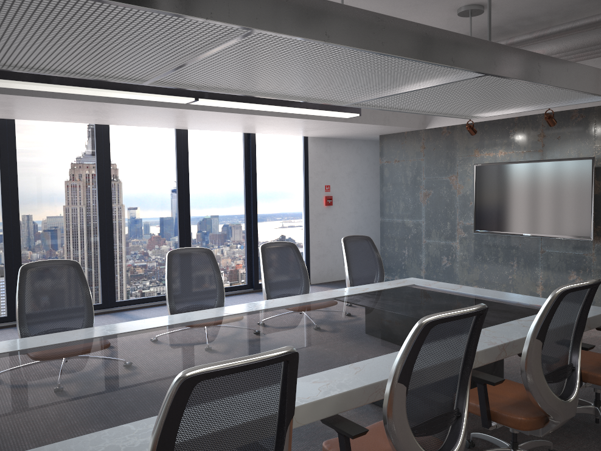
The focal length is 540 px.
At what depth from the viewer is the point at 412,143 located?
334 inches

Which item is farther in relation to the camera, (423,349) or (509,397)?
(509,397)

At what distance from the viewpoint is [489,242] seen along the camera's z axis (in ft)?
24.4

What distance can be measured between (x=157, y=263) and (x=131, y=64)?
5266mm

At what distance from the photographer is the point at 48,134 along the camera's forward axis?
6.93 m

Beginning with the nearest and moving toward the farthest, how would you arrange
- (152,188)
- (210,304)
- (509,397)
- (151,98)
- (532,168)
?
(509,397)
(210,304)
(151,98)
(532,168)
(152,188)

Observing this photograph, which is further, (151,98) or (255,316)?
(151,98)

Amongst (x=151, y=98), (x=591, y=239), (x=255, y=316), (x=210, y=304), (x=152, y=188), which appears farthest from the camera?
(x=152, y=188)

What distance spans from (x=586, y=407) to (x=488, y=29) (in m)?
2.50

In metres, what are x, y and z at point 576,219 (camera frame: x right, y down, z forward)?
(3.24, -0.07, 6.32)

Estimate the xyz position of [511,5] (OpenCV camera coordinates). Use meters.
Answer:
(2.00, -2.09, 5.12)

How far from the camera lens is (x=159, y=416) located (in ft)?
4.80

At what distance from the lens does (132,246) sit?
763cm

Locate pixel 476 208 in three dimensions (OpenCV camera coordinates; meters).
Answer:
(2.43, -0.23, 7.43)

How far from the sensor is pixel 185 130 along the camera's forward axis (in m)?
8.01

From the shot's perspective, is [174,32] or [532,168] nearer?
[174,32]

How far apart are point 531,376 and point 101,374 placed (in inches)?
82.1

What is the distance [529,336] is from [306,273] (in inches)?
99.3

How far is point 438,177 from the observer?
808cm

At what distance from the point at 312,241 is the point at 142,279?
119 inches

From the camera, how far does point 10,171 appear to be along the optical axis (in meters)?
6.67

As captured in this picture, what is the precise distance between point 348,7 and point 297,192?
6686 millimetres

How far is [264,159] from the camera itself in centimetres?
879
